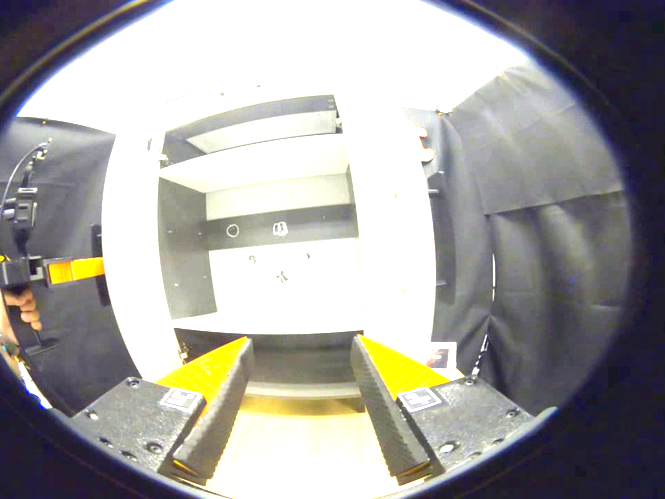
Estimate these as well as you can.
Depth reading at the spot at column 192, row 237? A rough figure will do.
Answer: approximately 0.58m
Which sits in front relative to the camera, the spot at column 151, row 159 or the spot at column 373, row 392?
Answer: the spot at column 373, row 392
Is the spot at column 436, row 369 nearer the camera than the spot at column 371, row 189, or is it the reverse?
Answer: the spot at column 371, row 189
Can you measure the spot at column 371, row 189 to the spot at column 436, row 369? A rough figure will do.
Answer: approximately 0.57m
